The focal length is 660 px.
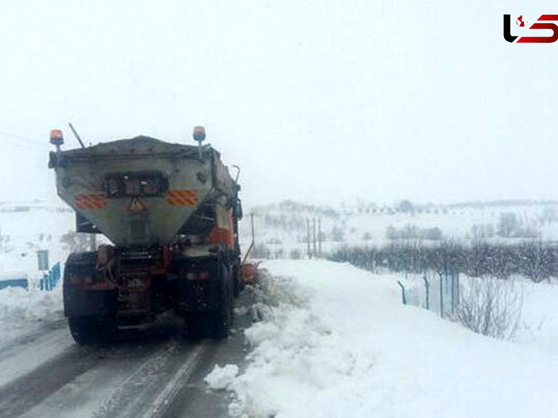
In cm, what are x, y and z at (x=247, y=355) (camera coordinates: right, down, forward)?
(-43, 202, 918)

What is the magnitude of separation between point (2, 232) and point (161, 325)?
6009 cm

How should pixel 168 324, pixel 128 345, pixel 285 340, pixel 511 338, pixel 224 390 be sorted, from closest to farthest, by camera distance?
pixel 224 390, pixel 285 340, pixel 128 345, pixel 168 324, pixel 511 338

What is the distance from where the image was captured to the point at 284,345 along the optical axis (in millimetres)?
8867

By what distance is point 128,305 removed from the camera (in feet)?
33.2

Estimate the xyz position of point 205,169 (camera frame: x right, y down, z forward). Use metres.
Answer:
(-1.17, -0.63, 10.50)

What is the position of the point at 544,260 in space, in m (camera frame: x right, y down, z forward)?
(17.64, 3.46, 44.21)

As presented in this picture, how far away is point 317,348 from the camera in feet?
27.9

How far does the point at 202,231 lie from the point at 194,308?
2.06m

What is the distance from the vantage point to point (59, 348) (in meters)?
10.3

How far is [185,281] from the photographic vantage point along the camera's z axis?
33.6 feet

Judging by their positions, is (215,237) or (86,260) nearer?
(86,260)

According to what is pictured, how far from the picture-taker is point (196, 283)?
1026 centimetres

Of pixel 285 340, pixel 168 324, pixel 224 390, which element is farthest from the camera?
pixel 168 324

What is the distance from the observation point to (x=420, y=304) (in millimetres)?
19183

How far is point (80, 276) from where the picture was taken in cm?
1030

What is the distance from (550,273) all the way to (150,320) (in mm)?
38416

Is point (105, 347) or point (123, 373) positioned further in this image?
point (105, 347)

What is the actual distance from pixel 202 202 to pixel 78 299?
2.43 meters

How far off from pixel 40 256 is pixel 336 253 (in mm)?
33329

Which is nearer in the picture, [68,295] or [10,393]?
[10,393]

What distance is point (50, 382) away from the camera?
8.05 m

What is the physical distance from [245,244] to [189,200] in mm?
14310
